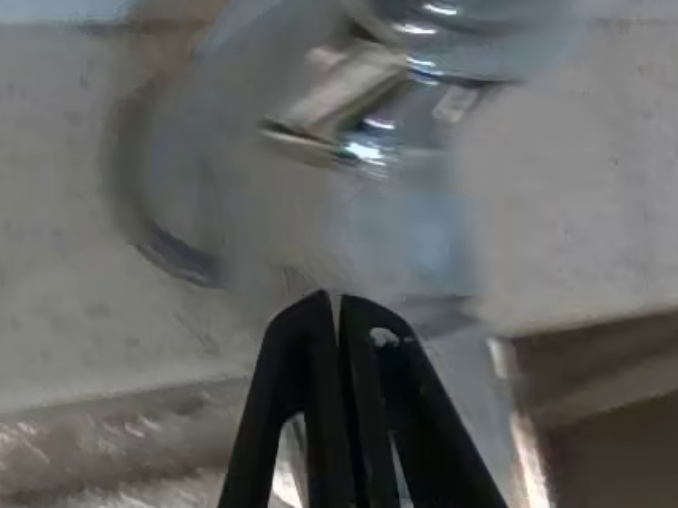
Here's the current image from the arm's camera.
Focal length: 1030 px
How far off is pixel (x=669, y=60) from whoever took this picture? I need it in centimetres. ~36.8cm
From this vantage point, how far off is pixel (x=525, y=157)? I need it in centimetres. ~33.3cm
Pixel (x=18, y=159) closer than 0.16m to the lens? no
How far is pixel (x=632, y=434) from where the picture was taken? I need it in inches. ~17.0in
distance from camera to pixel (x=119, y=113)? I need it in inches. ~10.7in
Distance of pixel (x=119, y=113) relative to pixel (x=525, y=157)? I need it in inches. ~5.2in
